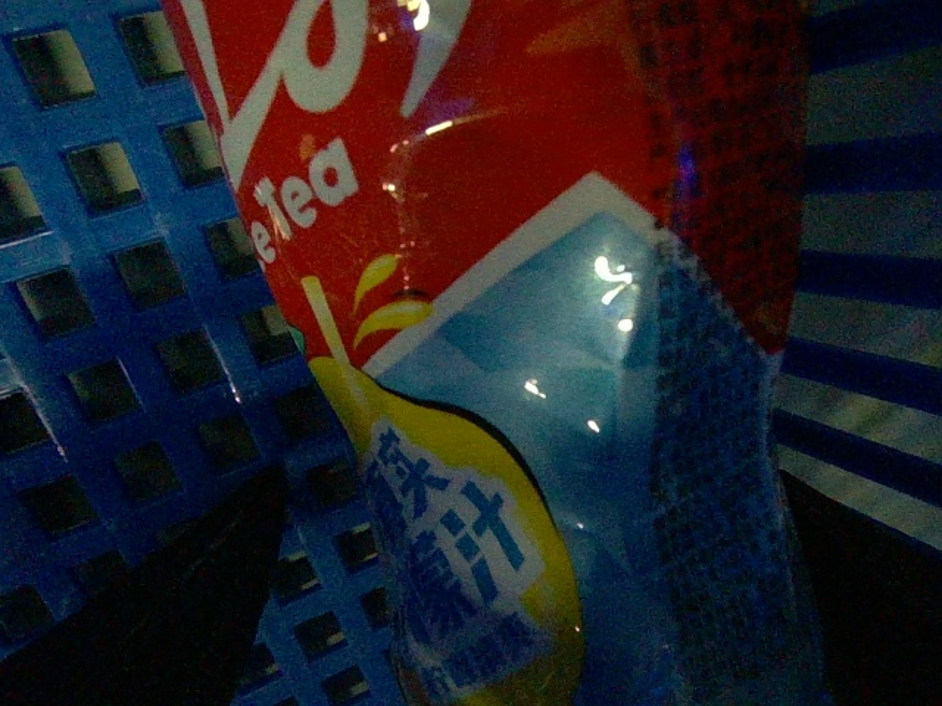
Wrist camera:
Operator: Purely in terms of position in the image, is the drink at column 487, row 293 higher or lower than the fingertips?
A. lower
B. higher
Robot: B
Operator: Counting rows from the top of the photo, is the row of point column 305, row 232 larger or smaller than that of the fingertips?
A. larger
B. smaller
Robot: B
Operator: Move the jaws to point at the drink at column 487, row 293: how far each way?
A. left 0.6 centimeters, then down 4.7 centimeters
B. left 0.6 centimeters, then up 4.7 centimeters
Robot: B
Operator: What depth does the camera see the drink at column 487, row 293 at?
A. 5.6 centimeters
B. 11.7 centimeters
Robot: A
